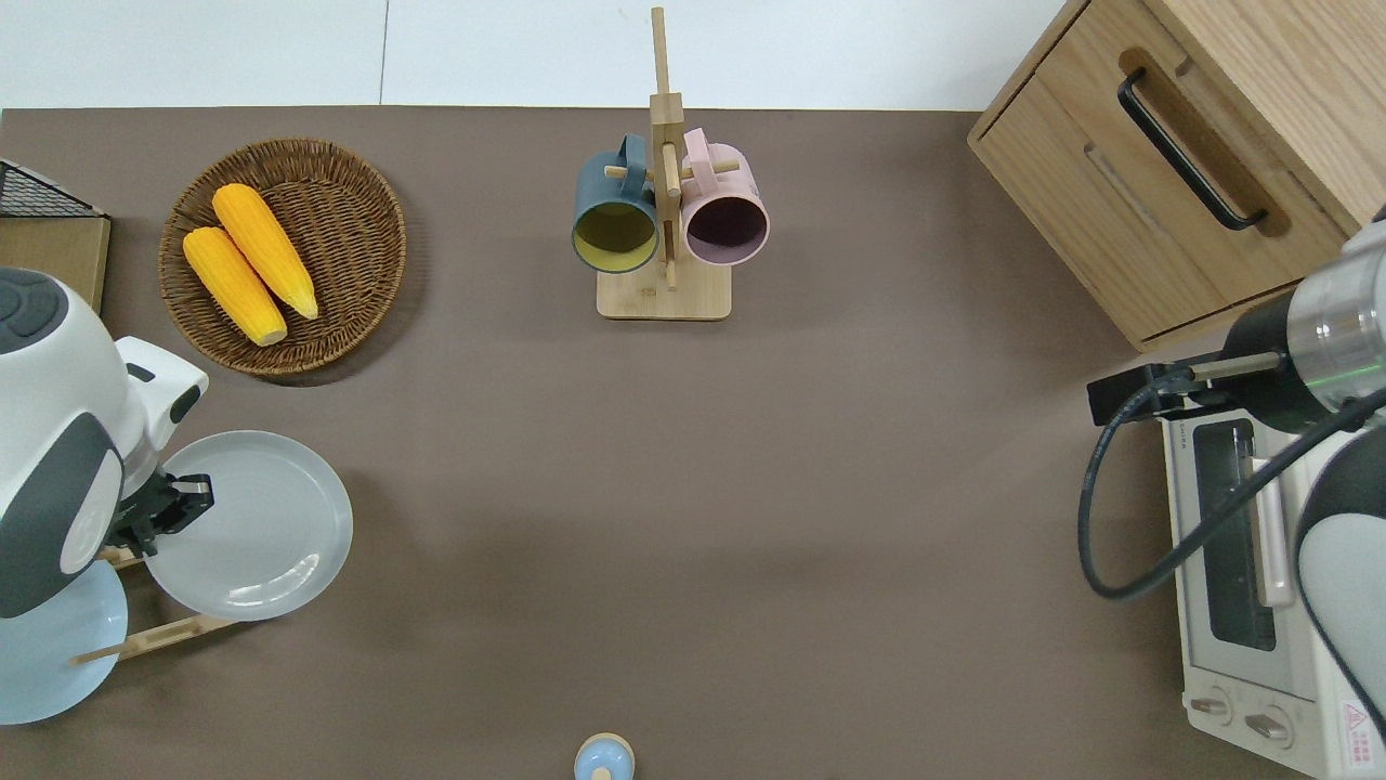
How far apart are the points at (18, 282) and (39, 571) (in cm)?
14.9
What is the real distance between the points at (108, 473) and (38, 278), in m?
0.110
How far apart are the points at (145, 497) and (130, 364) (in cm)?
9.7
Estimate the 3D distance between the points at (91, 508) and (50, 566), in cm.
3.7
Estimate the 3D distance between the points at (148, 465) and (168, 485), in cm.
7.5
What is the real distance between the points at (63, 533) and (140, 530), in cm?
25.1
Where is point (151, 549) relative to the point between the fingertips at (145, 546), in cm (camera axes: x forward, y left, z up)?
-1.3, -1.4, 0.0
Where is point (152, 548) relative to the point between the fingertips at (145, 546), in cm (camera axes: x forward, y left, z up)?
-1.5, -1.6, 0.1
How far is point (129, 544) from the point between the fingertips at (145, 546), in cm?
4.5
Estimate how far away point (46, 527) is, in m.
0.376
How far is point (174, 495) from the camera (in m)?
0.589
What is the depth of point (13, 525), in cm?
36.5
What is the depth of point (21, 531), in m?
0.367
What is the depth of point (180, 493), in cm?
59.4
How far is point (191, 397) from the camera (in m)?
0.544
